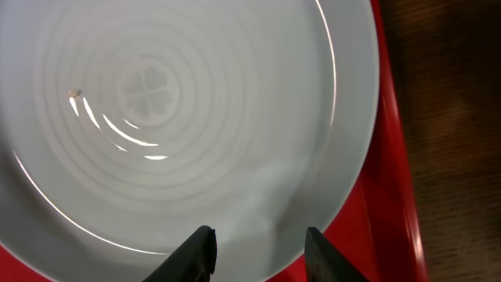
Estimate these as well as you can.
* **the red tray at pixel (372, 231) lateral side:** Right
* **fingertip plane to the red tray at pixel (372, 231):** 2.3 centimeters
